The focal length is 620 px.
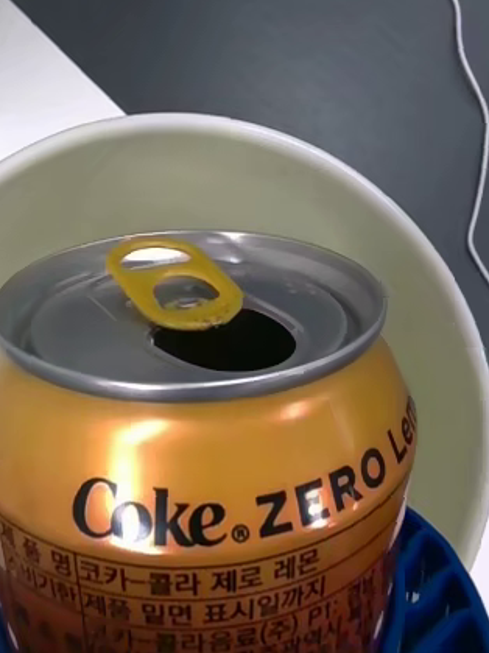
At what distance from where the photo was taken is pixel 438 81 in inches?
21.30

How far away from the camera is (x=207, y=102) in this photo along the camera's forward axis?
1.640 ft

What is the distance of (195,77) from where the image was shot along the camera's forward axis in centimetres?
50.0

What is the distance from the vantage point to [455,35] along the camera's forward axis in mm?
547

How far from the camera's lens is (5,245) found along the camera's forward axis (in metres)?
0.227

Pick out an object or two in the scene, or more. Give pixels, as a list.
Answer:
- can (190, 485)

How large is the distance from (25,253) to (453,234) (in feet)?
1.299

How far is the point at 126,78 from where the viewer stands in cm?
48.7

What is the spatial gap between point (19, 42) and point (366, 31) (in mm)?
296

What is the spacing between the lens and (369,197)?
0.208 m

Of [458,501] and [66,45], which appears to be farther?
[66,45]

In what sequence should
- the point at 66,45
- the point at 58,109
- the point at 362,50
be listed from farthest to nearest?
the point at 362,50 → the point at 66,45 → the point at 58,109

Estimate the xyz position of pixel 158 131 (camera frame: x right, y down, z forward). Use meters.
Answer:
(-0.028, -0.064, 0.197)

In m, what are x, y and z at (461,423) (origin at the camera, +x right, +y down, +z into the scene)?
(0.079, 0.035, 0.231)

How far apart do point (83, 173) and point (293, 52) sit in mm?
367

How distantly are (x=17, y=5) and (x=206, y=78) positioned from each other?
0.538 ft

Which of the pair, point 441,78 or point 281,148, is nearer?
point 281,148

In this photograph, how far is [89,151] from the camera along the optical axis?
200mm
